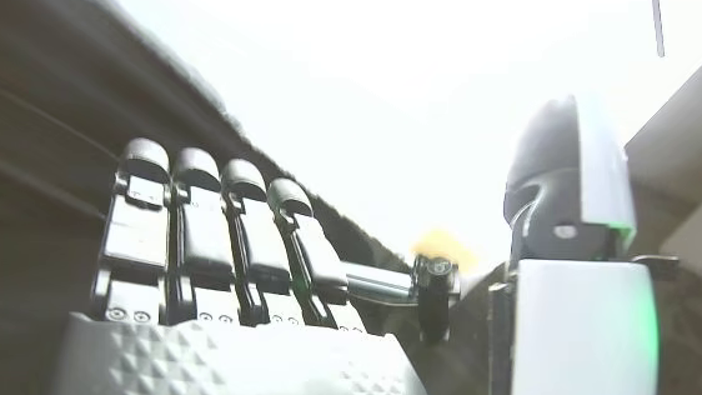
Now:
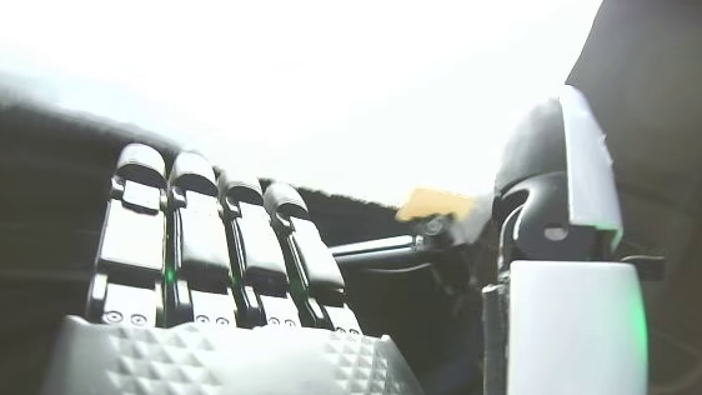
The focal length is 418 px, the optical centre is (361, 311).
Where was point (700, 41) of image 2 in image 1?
[646, 237]
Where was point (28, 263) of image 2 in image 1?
[4, 154]
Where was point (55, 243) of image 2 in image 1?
[43, 148]
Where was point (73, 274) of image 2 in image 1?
[47, 186]
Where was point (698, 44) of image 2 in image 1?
[645, 239]
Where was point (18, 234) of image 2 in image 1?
[8, 122]
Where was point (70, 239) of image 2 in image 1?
[60, 152]
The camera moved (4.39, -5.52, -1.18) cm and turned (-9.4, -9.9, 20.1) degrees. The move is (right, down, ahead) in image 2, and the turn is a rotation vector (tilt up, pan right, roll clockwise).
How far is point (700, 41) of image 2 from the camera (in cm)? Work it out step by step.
Match in image 1: (646, 237)
Lens distortion: too large to triangulate
Depth ≈ 149.6 cm
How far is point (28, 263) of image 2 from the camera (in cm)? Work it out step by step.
Match in image 1: (4, 154)
Lens distortion: too large to triangulate
Depth ≈ 48.3 cm
